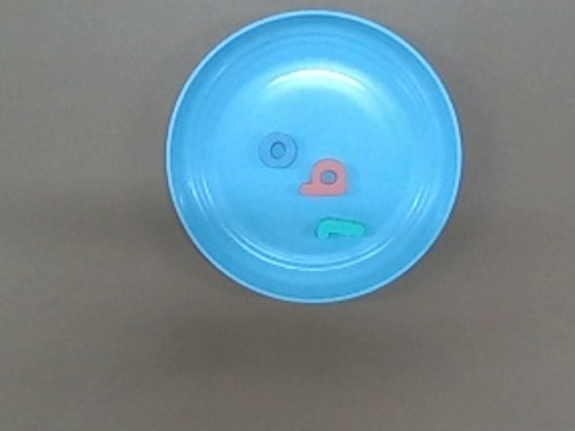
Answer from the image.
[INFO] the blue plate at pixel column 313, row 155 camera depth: 53.9 cm
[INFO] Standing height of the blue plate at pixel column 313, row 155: 2.1 cm
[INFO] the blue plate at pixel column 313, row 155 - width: 19.8 cm
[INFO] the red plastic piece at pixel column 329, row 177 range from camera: 54.2 cm
